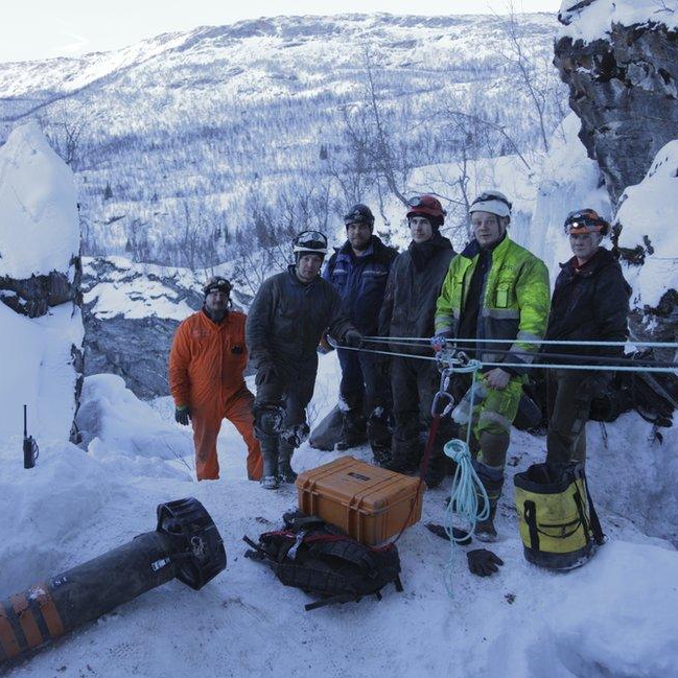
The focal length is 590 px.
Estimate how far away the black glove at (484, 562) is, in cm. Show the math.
Endpoints: (467, 562), (503, 562)
Physical span ≈ 20.3 cm
Span in the image = 503 - 467 = 36 px
Distance from the camera = focal length · physical span / span in the image = 590 · 20.3 / 36 = 332.7 cm
